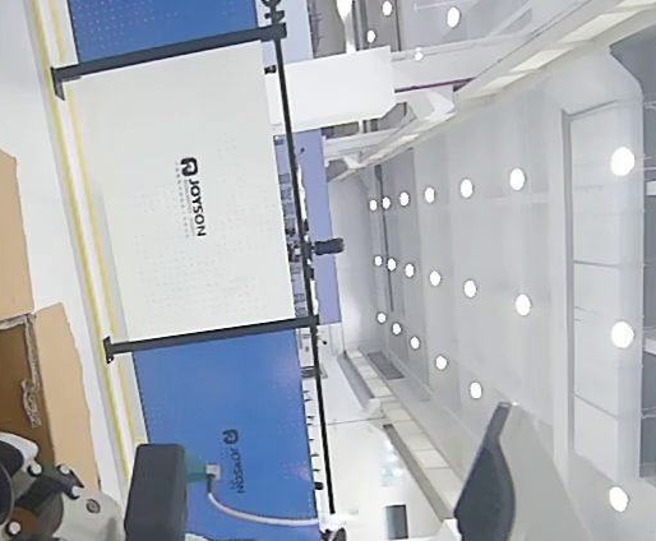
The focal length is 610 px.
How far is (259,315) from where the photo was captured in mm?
3209

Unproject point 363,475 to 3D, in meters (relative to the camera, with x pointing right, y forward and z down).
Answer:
(0.415, 6.662, 2.231)

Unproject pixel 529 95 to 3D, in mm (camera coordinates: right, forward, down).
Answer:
(1747, 6206, -1523)

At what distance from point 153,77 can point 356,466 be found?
16.046 feet

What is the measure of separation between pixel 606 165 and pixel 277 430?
3659mm

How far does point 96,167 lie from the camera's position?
10.103 feet

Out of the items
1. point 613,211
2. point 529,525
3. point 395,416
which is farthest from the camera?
point 395,416

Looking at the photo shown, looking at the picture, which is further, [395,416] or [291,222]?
[395,416]

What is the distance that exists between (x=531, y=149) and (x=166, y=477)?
20.739ft

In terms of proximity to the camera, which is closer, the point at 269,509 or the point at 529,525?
the point at 529,525

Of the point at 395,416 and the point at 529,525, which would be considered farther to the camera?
the point at 395,416

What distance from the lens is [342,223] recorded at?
7.675 m

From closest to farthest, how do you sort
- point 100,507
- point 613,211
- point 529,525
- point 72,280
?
point 529,525 < point 100,507 < point 72,280 < point 613,211

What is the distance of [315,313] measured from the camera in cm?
332.2

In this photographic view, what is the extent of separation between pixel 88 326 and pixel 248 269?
0.871 metres

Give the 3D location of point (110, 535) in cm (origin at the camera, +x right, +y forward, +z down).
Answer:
(-14.6, 37.8, 17.9)

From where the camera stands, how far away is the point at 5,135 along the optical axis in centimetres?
235.8

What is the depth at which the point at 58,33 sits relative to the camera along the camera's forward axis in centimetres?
302.5

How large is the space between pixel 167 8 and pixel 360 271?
496.5cm

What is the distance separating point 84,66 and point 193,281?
3.851 feet

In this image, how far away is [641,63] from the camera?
17.197 ft

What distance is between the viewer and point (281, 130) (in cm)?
322.4

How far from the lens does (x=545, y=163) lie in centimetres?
606.0
